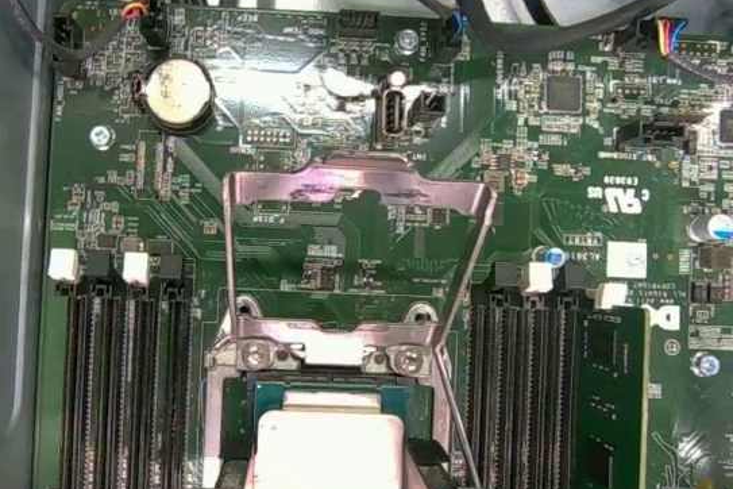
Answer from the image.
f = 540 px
- the coin battery real width (inches): 0.9
- camera-to-cpu distance (inches): 6.0
